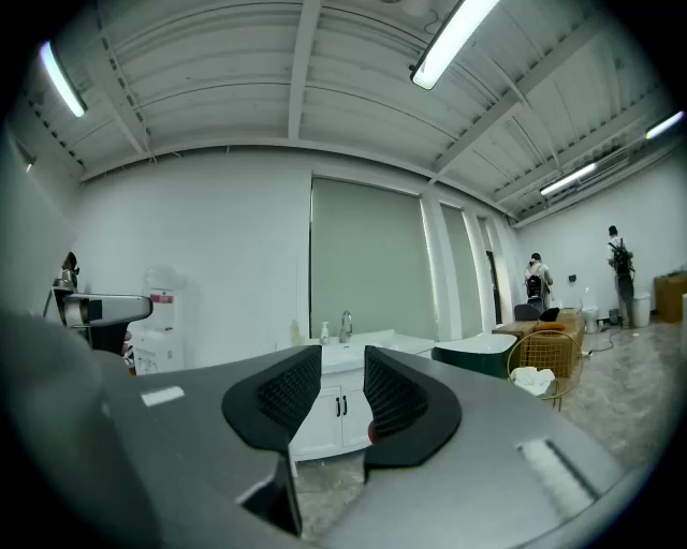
Operator: I'd like to know the distance between point (x=323, y=118) and point (x=271, y=256). Give it in feet.
Robot: 4.9
Operator: What distance separates point (x=236, y=295) from point (x=267, y=191) in feet?
Robot: 3.2
Operator: How far does point (x=271, y=256) lie from the point of view of this shot in feet?
Robot: 4.1
Operator: From this vantage point, how far off is point (x=267, y=191) in feet?
Robot: 4.5
Operator: Depth to point (x=236, y=295), please. Give it in feet.
Robot: 3.6
